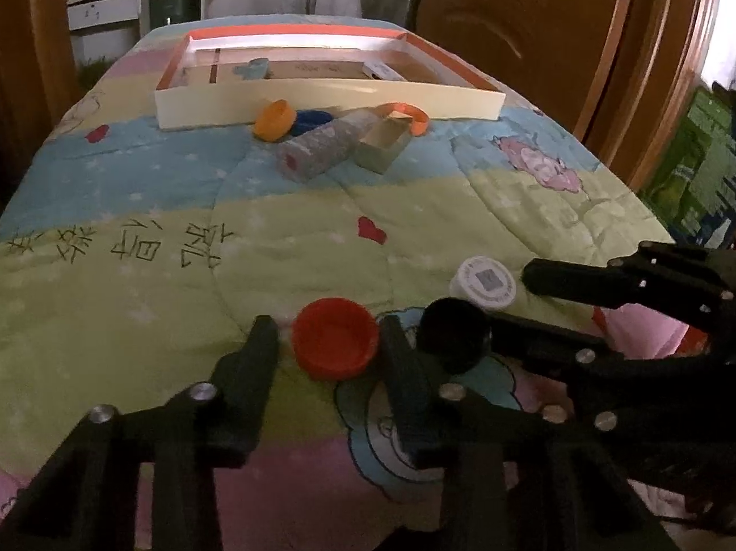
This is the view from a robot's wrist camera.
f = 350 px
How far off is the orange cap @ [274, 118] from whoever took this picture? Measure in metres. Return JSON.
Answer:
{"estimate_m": 0.220}
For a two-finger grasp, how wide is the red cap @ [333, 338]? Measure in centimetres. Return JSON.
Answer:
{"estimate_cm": 2.9}
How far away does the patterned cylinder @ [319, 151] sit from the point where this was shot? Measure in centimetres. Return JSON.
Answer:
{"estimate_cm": 19.5}
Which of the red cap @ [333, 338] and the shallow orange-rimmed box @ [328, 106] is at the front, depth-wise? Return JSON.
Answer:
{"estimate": "red cap"}
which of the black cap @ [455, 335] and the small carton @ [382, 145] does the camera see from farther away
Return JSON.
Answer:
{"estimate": "small carton"}
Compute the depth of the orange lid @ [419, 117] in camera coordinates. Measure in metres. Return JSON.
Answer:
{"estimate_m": 0.252}
